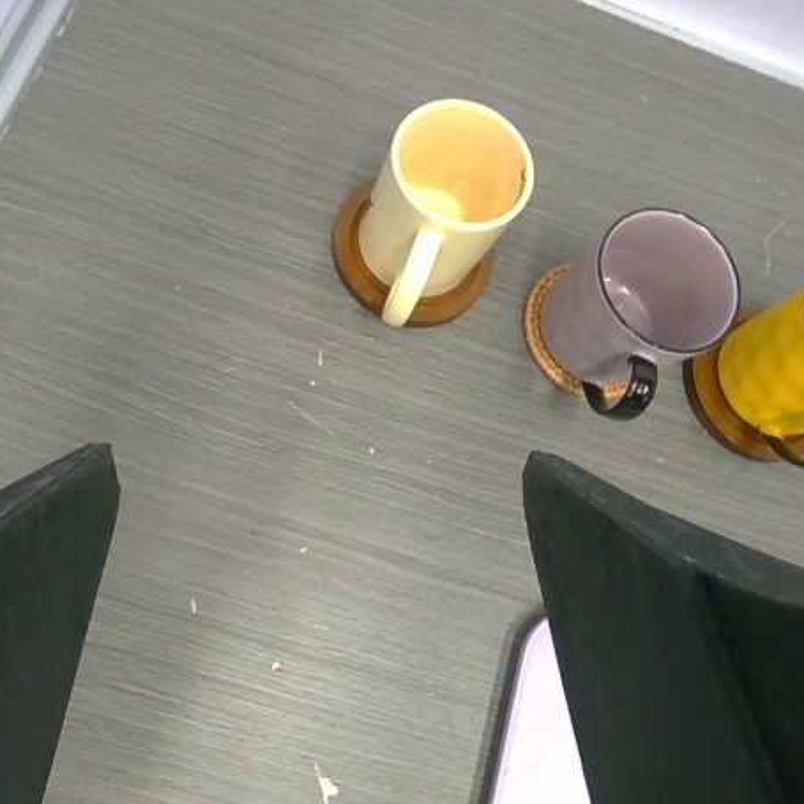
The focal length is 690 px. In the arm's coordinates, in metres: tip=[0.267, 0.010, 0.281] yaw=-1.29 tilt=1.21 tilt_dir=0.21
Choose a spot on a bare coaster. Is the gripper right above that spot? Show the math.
Bare coaster: at (437, 310)
Going straight down, the gripper lands at: (244, 556)
Offset right in the picture ≈ 0.117 m
Offset up in the picture ≈ 0.156 m
Picture right, in the arm's axes = (cos(yaw), sin(yaw)) = (cos(-1.29), sin(-1.29)) = (0.277, -0.961)
Picture up, in the arm's axes = (-sin(yaw), cos(yaw)) = (0.961, 0.277)
Move = offset right · picture right + offset up · picture up = 0.117 · (0.277, -0.961) + 0.156 · (0.961, 0.277) = (0.182, -0.069) m
Goal = tip + move = (0.267, 0.010) + (0.182, -0.069) = (0.449, -0.059) m
Length of the move = √(0.182² + (-0.069)²) = 0.195 m
Lined up (within 0.02 m)? 0.195 ≥ 0.02, so no
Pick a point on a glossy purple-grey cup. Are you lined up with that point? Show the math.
Glossy purple-grey cup: at (652, 299)
Going straight down, the gripper lands at: (244, 556)
Offset right in the picture ≈ 0.257 m
Offset up in the picture ≈ 0.165 m
Picture right, in the arm's axes = (cos(yaw), sin(yaw)) = (cos(-1.29), sin(-1.29)) = (0.277, -0.961)
Picture up, in the arm's axes = (-sin(yaw), cos(yaw)) = (0.961, 0.277)
Move = offset right · picture right + offset up · picture up = 0.257 · (0.277, -0.961) + 0.165 · (0.961, 0.277) = (0.230, -0.201) m
Goal = tip + move = (0.267, 0.010) + (0.230, -0.201) = (0.497, -0.191) m
Length of the move = √(0.230² + (-0.201)²) = 0.305 m
Lined up (within 0.02 m)? 0.305 ≥ 0.02, so no
